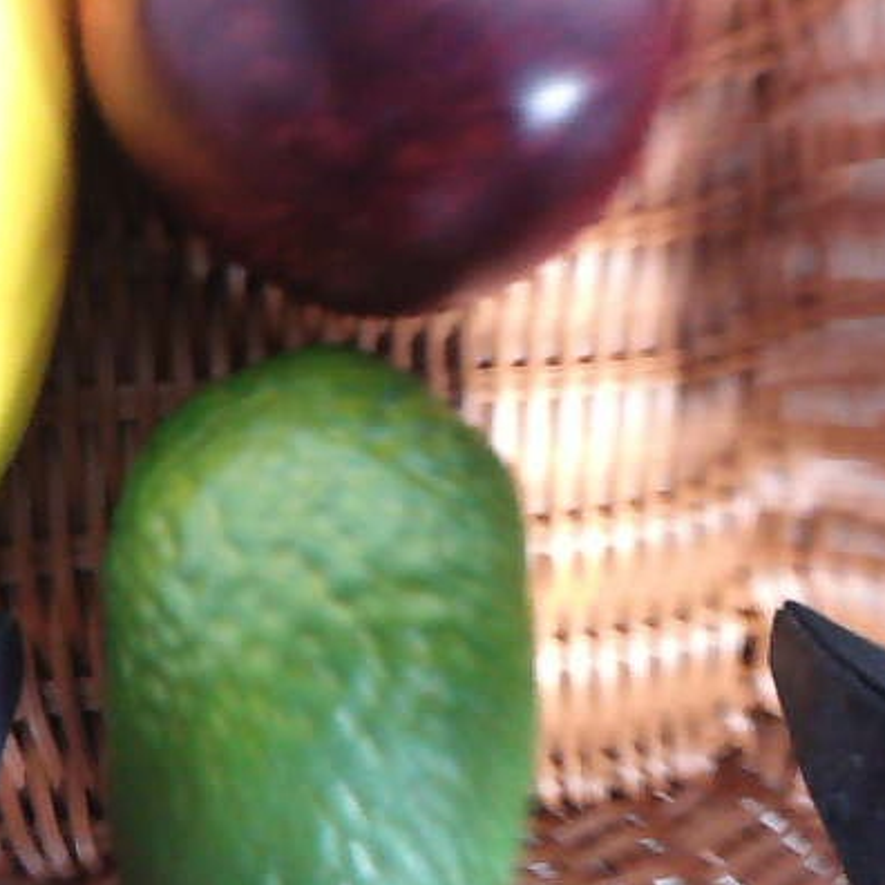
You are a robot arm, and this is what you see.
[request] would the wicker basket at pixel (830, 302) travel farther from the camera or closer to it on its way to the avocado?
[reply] closer
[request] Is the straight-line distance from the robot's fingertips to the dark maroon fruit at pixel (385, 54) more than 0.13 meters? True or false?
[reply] false
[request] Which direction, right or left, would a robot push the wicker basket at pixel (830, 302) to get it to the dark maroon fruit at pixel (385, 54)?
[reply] left
